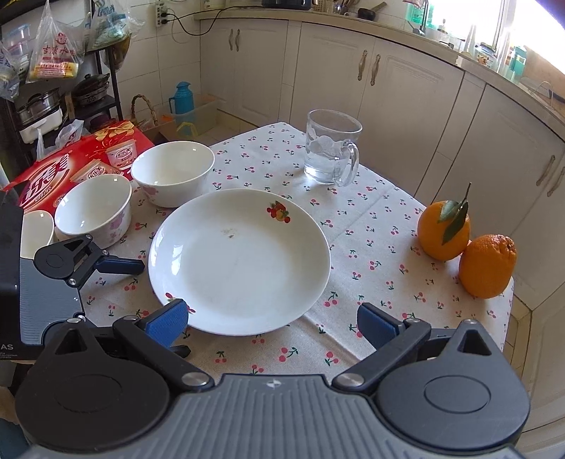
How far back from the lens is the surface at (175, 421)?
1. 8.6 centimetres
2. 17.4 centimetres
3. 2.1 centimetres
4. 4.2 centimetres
4.
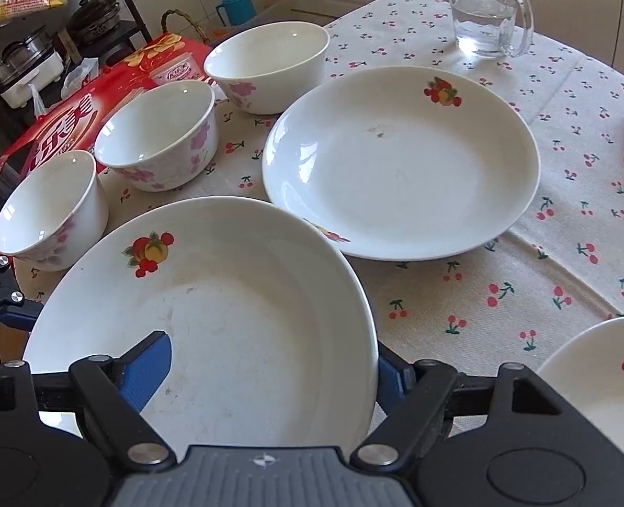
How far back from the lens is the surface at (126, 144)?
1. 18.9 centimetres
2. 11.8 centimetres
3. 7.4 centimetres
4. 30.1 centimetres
4.
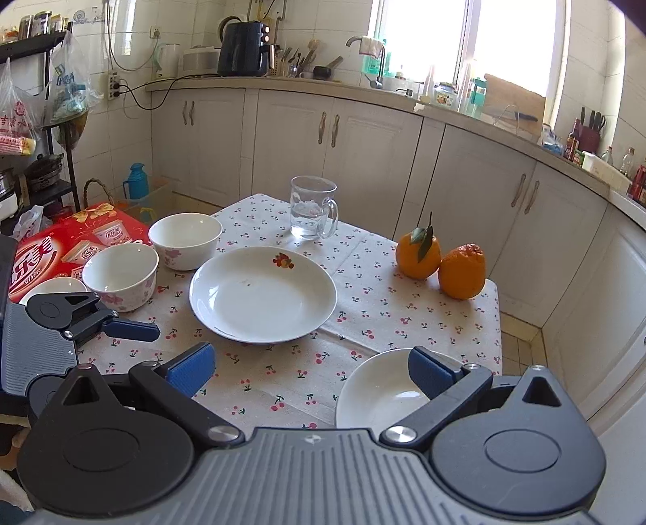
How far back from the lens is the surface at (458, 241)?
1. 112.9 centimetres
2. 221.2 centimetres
1.
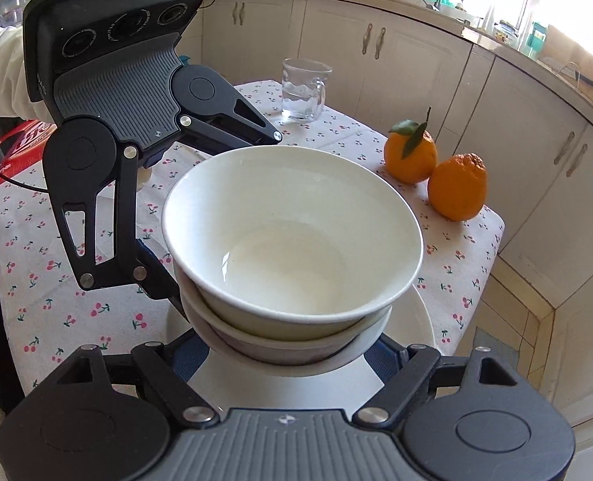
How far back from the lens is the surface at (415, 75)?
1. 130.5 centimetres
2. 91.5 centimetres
2.
